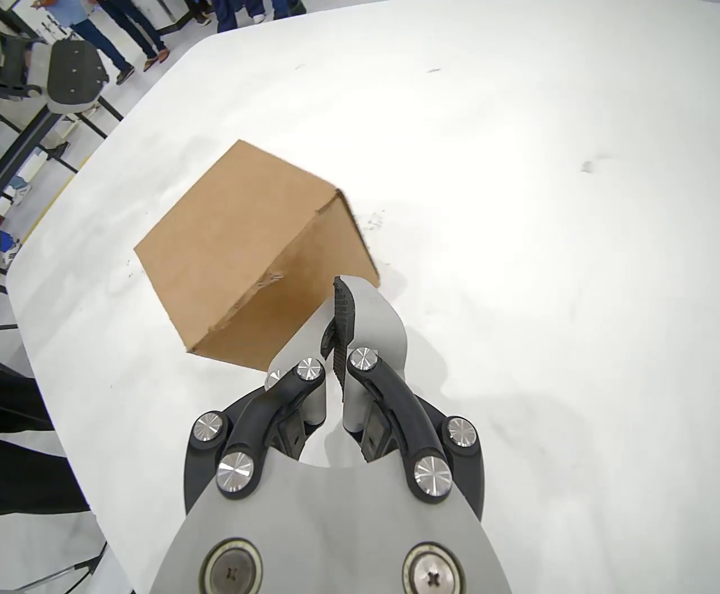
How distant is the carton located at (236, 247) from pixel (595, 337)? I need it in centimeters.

About 17.0 centimetres apart.

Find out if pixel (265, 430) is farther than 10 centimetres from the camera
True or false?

False.

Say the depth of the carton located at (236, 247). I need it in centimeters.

I'd say 11.2 centimetres.

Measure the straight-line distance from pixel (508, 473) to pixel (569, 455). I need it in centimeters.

Approximately 2.7 centimetres.

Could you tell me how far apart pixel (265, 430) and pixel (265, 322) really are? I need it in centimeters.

It comes to 5.7 centimetres.

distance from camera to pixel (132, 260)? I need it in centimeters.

I'd estimate 28.5 centimetres.

